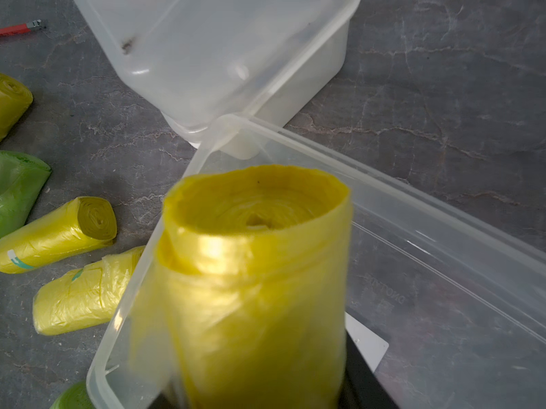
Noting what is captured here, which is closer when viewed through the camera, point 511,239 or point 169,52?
point 169,52

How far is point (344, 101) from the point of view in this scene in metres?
0.21

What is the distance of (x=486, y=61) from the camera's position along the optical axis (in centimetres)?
18.4

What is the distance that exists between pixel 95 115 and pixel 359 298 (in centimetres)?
38.0

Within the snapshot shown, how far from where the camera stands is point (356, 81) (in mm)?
210

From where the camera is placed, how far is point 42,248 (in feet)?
0.82

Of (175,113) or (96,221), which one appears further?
(96,221)

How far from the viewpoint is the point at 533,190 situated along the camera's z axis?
0.559ft

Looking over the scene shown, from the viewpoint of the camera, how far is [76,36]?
1.082ft

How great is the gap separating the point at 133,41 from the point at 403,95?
0.667 ft

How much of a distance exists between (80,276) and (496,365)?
0.36 meters

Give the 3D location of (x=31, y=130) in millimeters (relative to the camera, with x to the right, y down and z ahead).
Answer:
(-366, -105, 342)

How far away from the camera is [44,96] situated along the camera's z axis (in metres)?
0.34

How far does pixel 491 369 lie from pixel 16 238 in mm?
461

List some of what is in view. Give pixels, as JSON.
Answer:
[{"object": "held roll", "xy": [250, 283]}]

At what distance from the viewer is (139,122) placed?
0.28 meters

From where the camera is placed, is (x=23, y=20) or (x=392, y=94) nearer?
(x=392, y=94)

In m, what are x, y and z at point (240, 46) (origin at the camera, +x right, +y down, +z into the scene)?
(-0.018, -0.082, 0.126)
